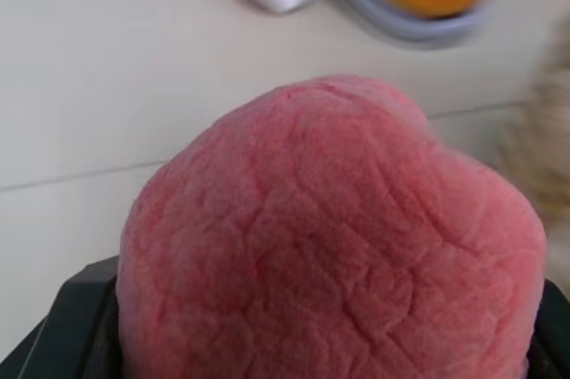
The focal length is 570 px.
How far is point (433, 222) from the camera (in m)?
0.06
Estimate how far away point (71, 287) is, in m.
0.08
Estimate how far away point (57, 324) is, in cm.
7.0
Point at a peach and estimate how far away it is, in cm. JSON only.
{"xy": [330, 329], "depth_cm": 6.2}
